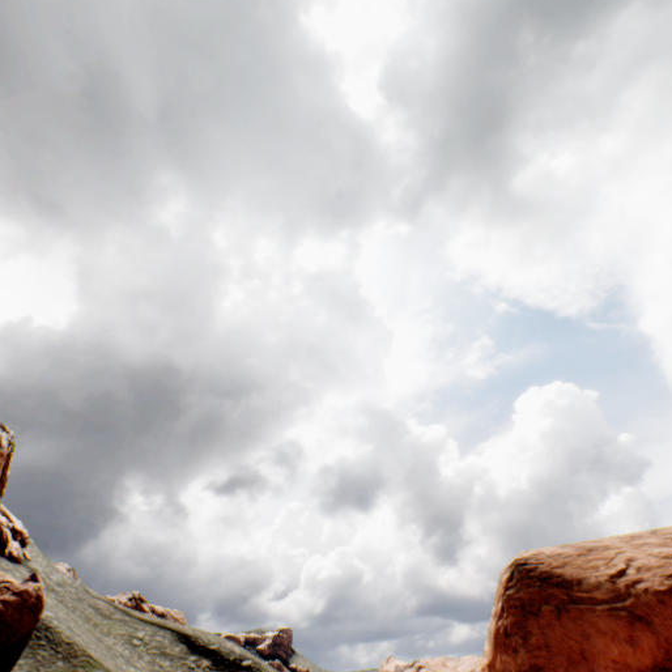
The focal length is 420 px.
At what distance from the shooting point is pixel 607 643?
13.0 metres

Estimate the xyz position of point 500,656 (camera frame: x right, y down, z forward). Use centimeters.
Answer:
(657, 1266, 1591)

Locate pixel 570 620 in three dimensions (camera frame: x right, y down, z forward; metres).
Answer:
(8.38, 10.07, 14.08)

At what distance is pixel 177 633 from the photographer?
2041 inches

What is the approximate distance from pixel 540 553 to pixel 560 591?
2.54 m

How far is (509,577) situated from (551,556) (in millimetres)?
2036

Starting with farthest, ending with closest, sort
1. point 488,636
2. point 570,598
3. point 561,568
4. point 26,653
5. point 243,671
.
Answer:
point 243,671 → point 26,653 → point 488,636 → point 561,568 → point 570,598

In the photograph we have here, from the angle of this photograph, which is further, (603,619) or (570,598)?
(570,598)

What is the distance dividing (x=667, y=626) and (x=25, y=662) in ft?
116

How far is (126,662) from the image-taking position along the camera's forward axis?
131 ft

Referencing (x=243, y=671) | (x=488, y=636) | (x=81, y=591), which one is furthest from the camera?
(x=81, y=591)

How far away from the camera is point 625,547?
16.9m

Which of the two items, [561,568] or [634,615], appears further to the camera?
[561,568]

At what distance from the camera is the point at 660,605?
13.1 metres

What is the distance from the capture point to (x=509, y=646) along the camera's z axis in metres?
15.6

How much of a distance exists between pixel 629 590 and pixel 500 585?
495 cm

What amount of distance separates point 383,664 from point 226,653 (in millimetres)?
29335

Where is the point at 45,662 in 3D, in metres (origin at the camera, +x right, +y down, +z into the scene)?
(-18.54, 21.18, 28.54)

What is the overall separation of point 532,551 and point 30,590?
110 feet

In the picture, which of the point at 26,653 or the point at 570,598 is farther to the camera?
the point at 26,653

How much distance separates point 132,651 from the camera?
146 feet

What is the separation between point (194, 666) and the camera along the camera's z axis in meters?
46.8

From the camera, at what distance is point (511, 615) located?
1584 centimetres
